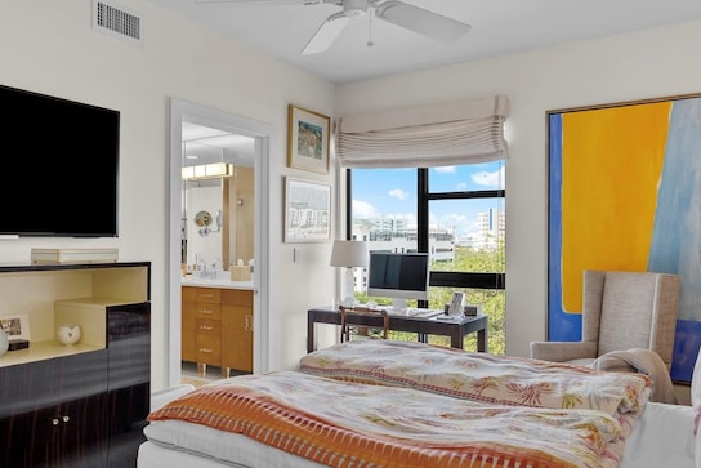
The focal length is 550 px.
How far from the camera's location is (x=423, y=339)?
14.7 ft

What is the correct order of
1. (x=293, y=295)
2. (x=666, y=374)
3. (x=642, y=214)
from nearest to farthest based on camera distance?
(x=666, y=374) < (x=642, y=214) < (x=293, y=295)

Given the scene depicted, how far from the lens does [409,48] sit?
406 centimetres

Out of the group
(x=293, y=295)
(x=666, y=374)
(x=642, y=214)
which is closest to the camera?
(x=666, y=374)

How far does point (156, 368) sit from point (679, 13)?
12.6ft

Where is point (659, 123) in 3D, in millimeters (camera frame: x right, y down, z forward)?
(2021, -724, 3714)

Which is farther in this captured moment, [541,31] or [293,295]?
[293,295]

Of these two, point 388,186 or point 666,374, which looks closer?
point 666,374

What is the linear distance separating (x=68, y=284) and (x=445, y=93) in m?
3.13

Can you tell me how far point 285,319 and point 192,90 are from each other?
1.87 meters

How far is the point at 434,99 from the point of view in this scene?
4568mm

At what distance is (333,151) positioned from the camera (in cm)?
497

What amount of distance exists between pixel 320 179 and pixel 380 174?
21.7 inches

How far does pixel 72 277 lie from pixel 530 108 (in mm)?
3288

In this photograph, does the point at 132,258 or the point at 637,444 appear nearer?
the point at 637,444

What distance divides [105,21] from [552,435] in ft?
9.69

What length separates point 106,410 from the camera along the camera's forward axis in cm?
253

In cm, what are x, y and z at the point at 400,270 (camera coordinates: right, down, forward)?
(39, 29, 443)

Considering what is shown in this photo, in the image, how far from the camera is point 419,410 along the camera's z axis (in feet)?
5.68

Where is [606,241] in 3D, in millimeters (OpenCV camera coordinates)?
(1758, 55, 3866)

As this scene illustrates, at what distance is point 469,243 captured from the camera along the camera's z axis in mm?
4484

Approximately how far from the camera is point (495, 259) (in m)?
4.35

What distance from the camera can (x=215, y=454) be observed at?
157cm
